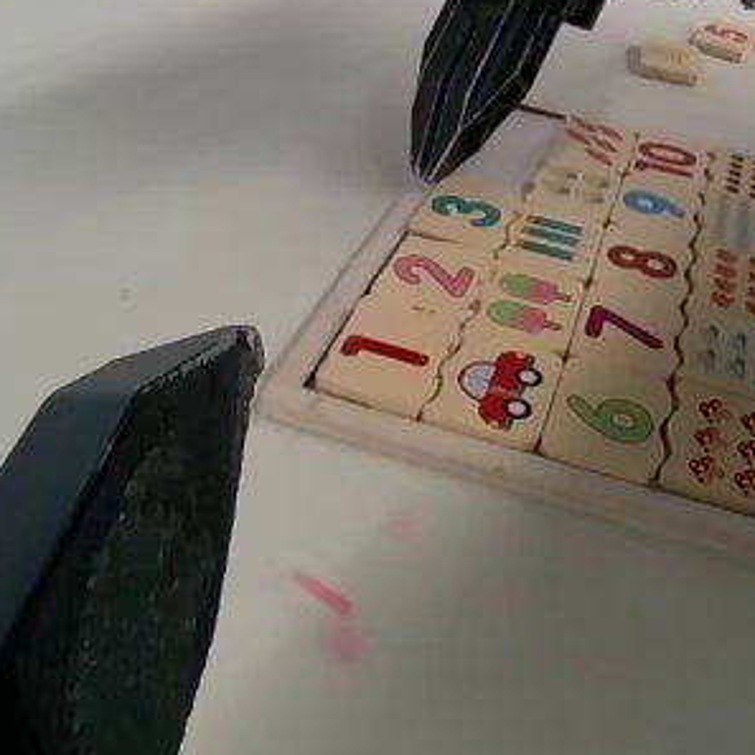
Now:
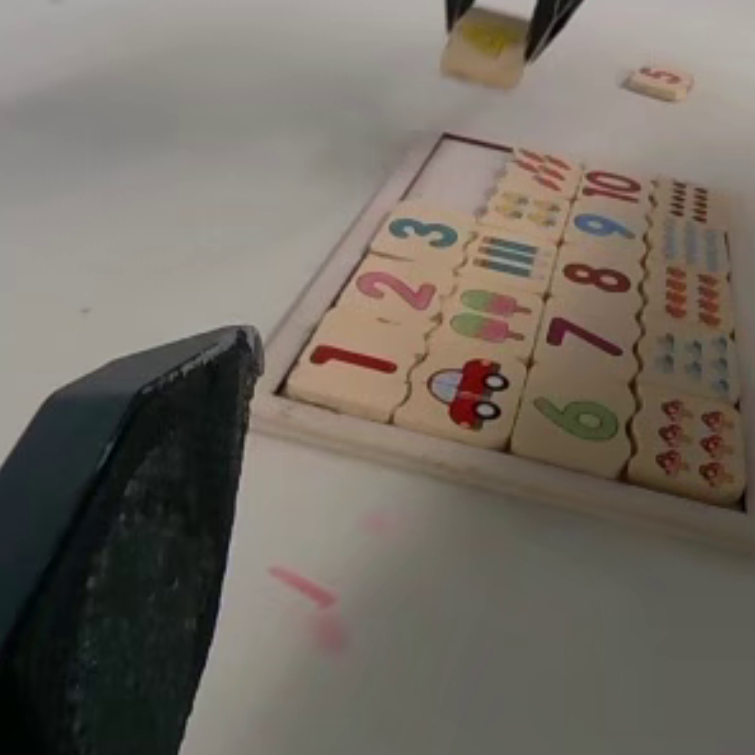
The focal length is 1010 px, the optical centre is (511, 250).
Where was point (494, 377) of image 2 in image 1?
[528, 371]
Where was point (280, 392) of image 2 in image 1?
[310, 385]
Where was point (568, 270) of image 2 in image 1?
[613, 253]
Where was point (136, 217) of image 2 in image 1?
[178, 192]
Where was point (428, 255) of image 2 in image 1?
[469, 236]
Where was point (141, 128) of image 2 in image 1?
[189, 95]
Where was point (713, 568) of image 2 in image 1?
[740, 584]
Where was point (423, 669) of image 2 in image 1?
[435, 685]
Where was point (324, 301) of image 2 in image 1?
[359, 286]
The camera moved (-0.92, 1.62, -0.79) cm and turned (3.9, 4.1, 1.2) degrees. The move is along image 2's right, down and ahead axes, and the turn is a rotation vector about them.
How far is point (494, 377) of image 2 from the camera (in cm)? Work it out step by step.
Same point in image 1: (528, 371)
Lens distortion: small
Without the rotation = (528, 371) rotated by (-3.9, -4.1, -1.2) degrees = (459, 442)
Parallax in y = 442 - 377 = 65 px
Pixels from centre = 442 - 250 = 192 px
Depth = (focal length · move down - pixels from centre · move ahead) / parallax = (1010 · 1.62 - 192 · (-0.79)) / 65 = (1636.2 - (-151.68)) / 65 = 1787.88 / 65 = 27.5 cm
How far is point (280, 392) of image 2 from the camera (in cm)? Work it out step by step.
Same point in image 1: (310, 385)
Lens distortion: small
Without the rotation = (310, 385) rotated by (-3.9, -4.1, -1.2) degrees = (234, 464)
Parallax in y = 464 - 392 = 72 px
Pixels from centre = 464 - 250 = 214 px
Depth = (focal length · move down - pixels from centre · move ahead) / parallax = (1010 · 1.62 - 214 · (-0.79)) / 72 = (1636.2 - (-169.06)) / 72 = 1805.26 / 72 = 25.1 cm
